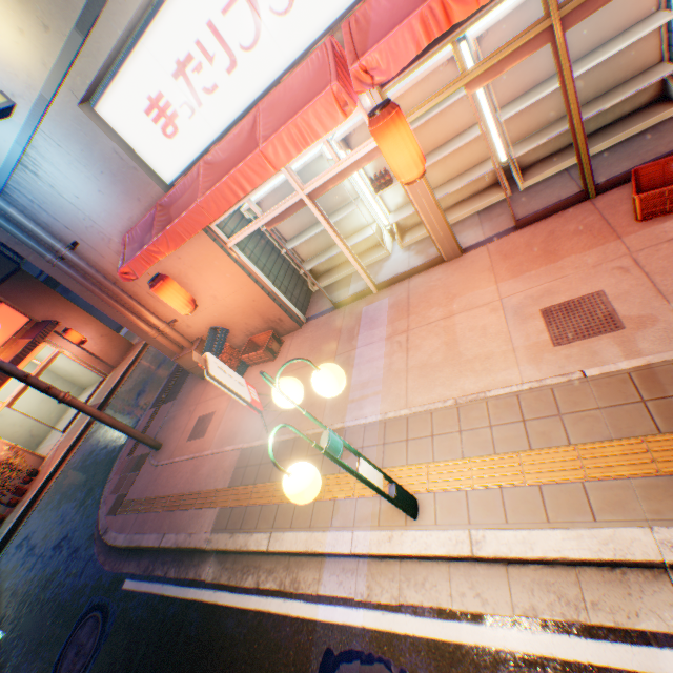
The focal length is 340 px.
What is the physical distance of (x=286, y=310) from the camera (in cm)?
776

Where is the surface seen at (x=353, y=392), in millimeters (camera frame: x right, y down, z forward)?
(284, 920, 5504)

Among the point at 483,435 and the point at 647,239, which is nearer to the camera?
the point at 483,435

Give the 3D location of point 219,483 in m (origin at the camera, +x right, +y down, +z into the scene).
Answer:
(-2.12, 2.66, 6.10)

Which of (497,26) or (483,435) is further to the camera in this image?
(497,26)

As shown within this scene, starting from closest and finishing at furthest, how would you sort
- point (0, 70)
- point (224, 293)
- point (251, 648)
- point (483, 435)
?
point (483, 435) → point (251, 648) → point (0, 70) → point (224, 293)

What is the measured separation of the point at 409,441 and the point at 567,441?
1701 millimetres

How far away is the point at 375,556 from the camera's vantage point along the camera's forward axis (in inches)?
149

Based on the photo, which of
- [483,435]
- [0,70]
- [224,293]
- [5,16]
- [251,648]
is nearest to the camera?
[483,435]

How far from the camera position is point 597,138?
5.75 meters

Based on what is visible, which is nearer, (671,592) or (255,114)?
(671,592)

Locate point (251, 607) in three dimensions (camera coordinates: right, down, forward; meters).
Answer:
(-1.10, 3.52, 4.38)

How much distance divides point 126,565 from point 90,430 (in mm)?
9304

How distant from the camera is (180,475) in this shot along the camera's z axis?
704 centimetres

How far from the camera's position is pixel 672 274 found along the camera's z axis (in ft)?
12.1

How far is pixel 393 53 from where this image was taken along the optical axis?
338cm

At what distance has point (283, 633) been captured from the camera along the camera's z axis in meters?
3.93

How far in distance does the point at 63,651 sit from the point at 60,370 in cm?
1545

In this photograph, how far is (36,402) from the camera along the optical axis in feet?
55.1

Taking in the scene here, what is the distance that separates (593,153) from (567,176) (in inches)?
21.3

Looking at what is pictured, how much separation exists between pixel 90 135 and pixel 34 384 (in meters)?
4.94

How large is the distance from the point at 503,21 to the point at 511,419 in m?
5.88

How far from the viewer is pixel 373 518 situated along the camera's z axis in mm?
3932
